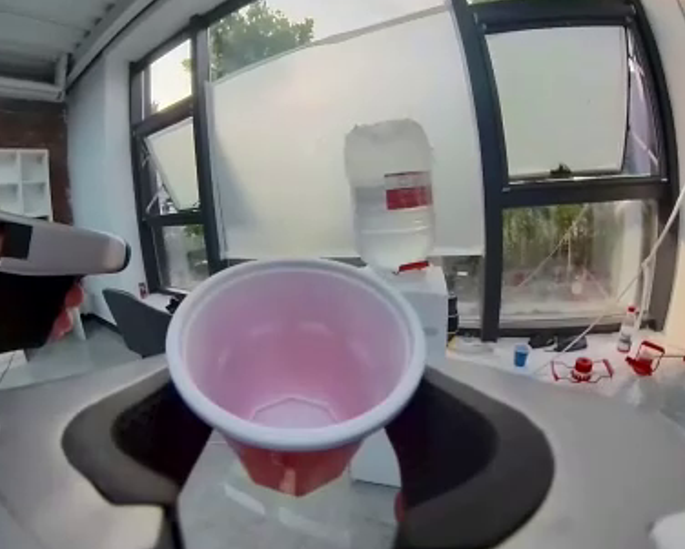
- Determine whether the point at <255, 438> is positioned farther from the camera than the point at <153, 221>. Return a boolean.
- False
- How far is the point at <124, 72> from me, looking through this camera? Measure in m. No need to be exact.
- About 1.5m
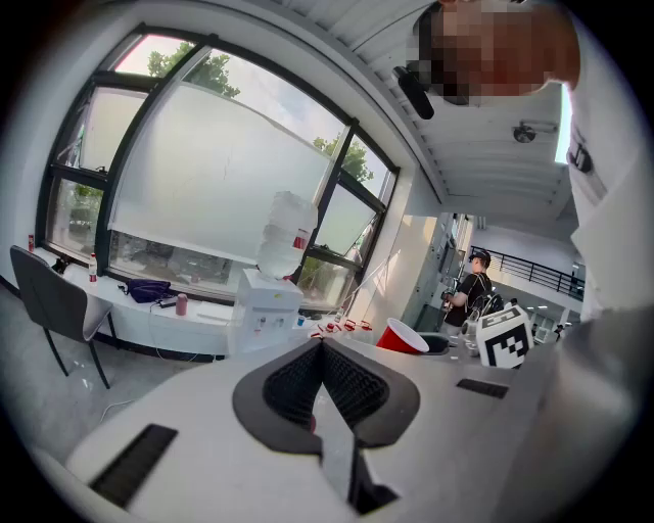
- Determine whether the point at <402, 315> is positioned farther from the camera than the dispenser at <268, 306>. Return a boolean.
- True
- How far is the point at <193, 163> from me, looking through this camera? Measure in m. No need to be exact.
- About 0.8m
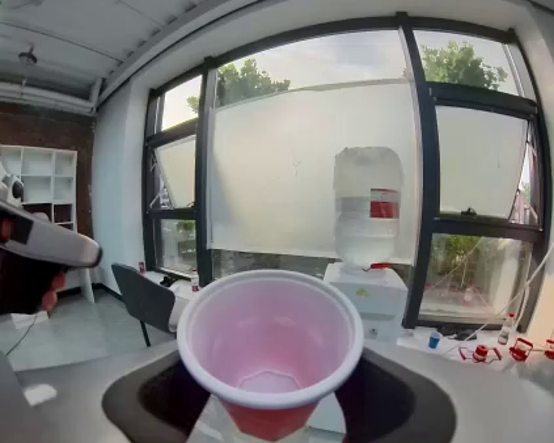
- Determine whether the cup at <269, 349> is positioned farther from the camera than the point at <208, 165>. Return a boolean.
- False
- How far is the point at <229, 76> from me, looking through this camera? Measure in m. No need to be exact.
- About 1.6m
